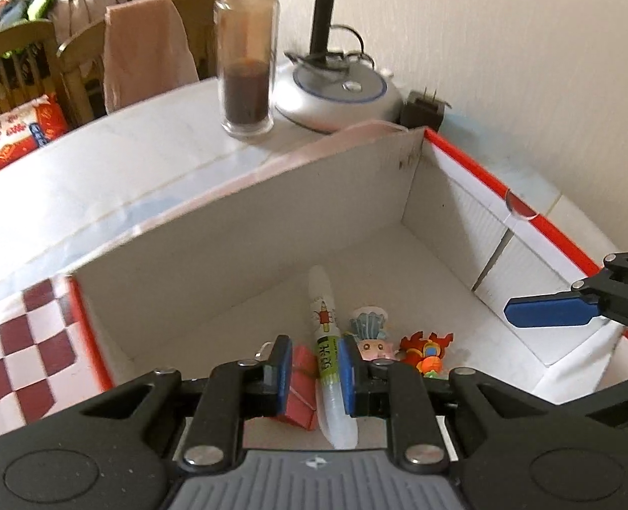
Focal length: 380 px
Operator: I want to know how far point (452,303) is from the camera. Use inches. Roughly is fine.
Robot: 12 inches
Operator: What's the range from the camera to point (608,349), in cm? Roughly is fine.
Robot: 16 centimetres
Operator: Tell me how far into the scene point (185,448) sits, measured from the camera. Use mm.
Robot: 61 millimetres
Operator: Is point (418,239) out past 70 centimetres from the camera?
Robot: no
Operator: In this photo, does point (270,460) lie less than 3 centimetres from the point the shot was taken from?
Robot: no
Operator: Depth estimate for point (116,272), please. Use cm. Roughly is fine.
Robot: 19 centimetres
